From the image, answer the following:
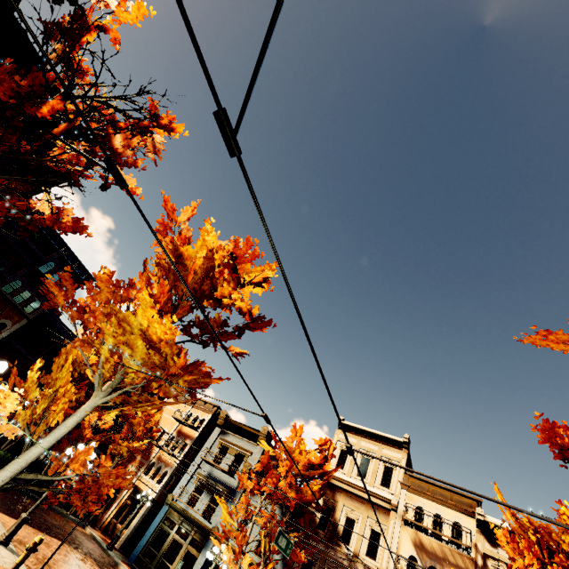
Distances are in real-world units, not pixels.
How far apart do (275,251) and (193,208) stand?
7499 mm

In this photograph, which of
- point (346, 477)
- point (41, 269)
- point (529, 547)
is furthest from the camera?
point (41, 269)

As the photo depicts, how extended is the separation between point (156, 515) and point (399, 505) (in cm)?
1952

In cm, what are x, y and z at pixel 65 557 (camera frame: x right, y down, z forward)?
(-1025, 1278, 1330)

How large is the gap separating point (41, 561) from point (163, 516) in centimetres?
1187

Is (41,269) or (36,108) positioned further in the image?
(41,269)

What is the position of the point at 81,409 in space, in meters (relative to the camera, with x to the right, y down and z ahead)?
(-4.83, 2.97, 6.76)

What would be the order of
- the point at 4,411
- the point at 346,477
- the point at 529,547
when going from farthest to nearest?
the point at 346,477
the point at 529,547
the point at 4,411

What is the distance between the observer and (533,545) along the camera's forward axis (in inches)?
428

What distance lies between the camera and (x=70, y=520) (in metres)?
19.5

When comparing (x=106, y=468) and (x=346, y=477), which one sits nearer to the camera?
(x=106, y=468)

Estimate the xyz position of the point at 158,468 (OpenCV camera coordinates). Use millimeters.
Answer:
(-11234, 16395, 25406)

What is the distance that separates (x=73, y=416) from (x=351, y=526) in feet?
62.6

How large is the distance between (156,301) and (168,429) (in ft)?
84.5

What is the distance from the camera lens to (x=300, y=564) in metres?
17.1

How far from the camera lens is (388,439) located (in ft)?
68.6

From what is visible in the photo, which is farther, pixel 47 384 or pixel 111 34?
pixel 47 384

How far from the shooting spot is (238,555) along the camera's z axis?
14617mm

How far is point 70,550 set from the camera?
14578 mm

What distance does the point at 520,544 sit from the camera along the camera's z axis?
425 inches

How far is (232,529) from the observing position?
1638cm

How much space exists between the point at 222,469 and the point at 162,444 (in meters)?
8.38

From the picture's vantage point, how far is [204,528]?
19.8m
